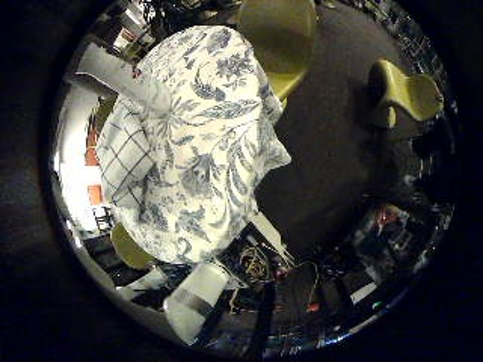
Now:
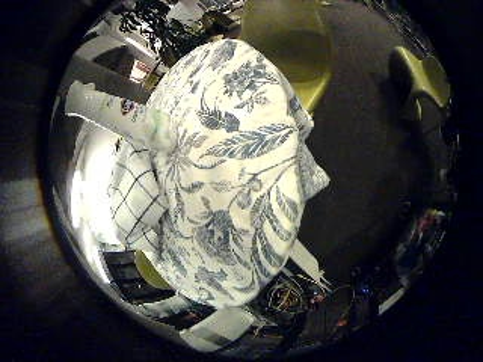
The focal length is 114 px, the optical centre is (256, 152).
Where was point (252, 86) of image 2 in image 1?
[238, 73]
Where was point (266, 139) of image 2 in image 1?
[241, 108]
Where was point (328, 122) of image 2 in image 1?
[299, 113]
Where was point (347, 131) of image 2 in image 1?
[315, 124]
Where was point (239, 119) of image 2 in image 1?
[225, 94]
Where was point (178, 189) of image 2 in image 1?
[169, 143]
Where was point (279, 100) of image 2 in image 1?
[254, 85]
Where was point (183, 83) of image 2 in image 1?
[178, 58]
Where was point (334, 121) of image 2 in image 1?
[305, 113]
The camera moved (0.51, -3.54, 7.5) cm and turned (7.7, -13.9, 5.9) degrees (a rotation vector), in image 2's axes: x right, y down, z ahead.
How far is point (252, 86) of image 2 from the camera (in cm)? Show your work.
In image 1: (238, 73)
Lens distortion: too large to triangulate
Depth: about 14.2 cm
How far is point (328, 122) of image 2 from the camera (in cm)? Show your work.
In image 1: (299, 113)
Lens distortion: too large to triangulate
Depth: about 75.3 cm
